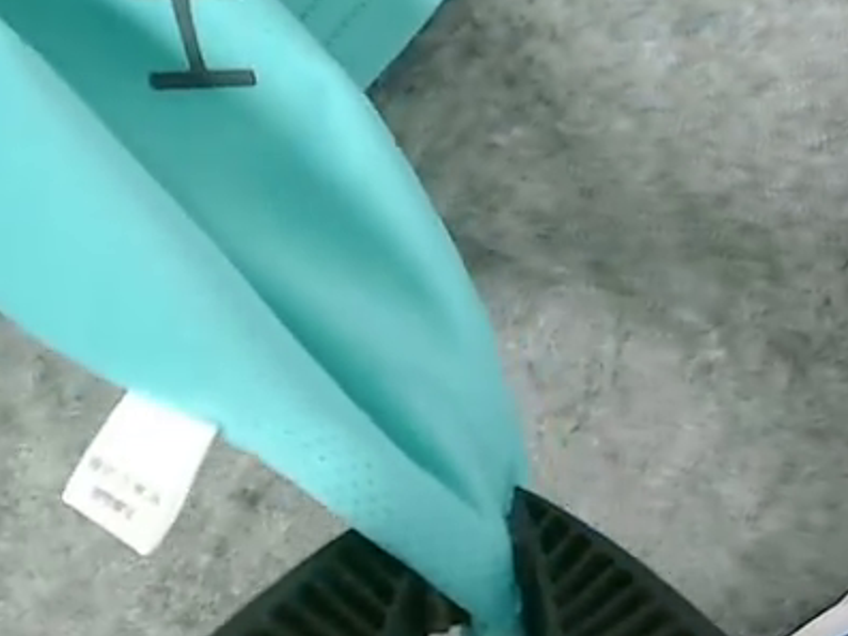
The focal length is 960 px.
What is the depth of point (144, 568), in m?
0.210
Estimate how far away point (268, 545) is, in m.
0.213
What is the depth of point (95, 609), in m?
0.211
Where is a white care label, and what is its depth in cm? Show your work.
Position in the image: (131, 481)
Endpoints: (92, 439), (187, 496)
Apparent size = sqrt((187 - 92)**2 + (496 - 439)**2) = 111 px
Physical size ~ 2.3 cm
Distance = focal length * physical size / apparent size = 960 * 2.3 / 111 = 19.9 cm
